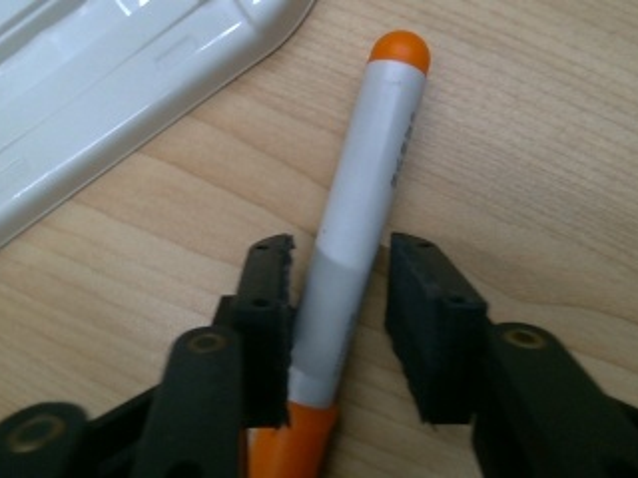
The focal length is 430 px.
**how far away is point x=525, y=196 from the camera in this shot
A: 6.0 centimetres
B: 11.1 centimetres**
B

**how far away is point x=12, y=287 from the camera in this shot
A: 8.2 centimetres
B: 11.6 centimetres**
B

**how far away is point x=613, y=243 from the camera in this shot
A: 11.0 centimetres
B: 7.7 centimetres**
A

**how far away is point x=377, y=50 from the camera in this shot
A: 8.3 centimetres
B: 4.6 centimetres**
A

